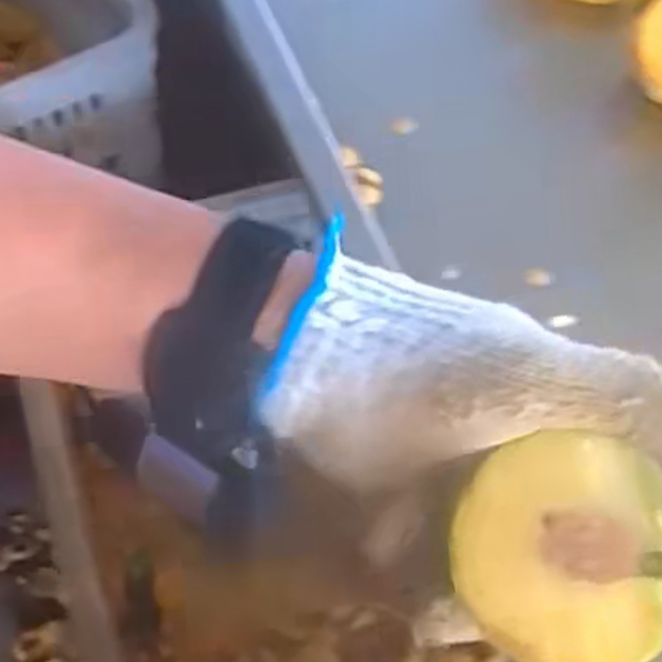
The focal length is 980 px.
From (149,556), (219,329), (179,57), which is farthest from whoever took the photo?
(179,57)

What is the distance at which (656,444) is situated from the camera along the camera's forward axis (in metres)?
0.259

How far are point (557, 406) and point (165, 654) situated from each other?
398 mm

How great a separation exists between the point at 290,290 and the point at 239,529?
0.343m

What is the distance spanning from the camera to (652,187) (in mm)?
534

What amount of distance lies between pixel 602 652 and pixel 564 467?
0.046 meters

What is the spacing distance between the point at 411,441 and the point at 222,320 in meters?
0.064

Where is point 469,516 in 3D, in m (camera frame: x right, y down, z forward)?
(0.036, 0.049, 0.263)

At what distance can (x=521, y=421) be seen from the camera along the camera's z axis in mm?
259

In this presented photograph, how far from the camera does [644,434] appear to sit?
0.846ft

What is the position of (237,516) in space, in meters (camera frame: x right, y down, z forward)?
(-0.056, 0.111, 0.595)

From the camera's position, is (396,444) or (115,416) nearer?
(396,444)

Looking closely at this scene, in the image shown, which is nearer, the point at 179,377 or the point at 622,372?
the point at 622,372

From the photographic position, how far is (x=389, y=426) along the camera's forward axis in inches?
10.85

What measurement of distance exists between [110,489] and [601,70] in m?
0.392

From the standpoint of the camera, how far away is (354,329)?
27.3cm

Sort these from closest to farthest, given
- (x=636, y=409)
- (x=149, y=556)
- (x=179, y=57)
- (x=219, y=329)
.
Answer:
(x=636, y=409), (x=219, y=329), (x=149, y=556), (x=179, y=57)

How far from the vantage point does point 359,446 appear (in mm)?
287

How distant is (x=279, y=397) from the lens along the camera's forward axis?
291mm

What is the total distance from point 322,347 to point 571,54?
0.362 m

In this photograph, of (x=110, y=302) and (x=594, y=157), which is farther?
(x=594, y=157)

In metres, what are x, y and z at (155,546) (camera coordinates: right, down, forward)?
(-0.105, 0.128, 0.593)

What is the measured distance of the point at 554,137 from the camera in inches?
21.30
